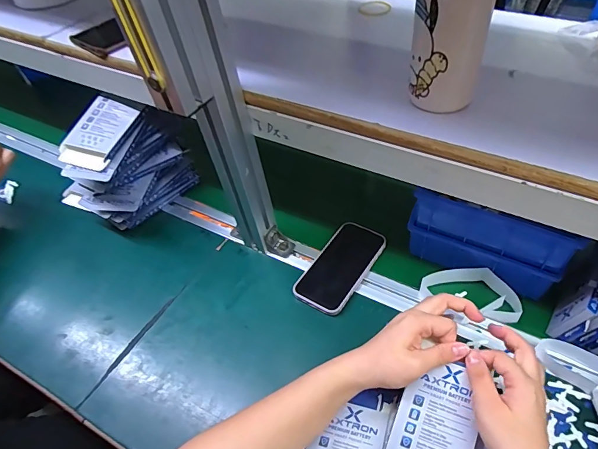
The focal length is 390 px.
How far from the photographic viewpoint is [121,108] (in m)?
0.625

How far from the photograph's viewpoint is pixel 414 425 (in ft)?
1.164

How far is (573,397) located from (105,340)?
0.576 meters

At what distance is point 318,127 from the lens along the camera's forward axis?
17.09 inches

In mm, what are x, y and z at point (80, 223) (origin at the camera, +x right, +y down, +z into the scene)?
(-369, 4, 720)

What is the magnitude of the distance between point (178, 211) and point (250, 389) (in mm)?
348

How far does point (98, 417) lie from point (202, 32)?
430 millimetres

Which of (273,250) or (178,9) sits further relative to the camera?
(273,250)

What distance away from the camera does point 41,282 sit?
2.124 feet

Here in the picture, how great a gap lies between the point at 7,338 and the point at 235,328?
31.9 cm

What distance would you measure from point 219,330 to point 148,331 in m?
0.097

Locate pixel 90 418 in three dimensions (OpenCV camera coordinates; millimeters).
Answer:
(-242, 229, 467)

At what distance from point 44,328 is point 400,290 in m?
0.494

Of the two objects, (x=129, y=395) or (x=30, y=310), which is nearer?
(x=129, y=395)

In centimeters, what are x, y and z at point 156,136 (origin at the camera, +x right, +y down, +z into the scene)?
(-20.7, -12.7, 63.2)

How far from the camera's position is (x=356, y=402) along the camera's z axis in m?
0.416

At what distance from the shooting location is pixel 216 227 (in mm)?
649

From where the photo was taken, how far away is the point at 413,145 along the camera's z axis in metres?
0.367

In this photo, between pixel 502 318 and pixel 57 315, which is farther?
pixel 57 315

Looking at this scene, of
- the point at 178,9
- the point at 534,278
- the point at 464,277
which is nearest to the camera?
the point at 178,9

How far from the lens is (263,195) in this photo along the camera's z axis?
541mm

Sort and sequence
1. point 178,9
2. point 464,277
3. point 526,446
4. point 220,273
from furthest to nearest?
1. point 220,273
2. point 464,277
3. point 178,9
4. point 526,446

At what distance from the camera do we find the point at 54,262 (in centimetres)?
67.9
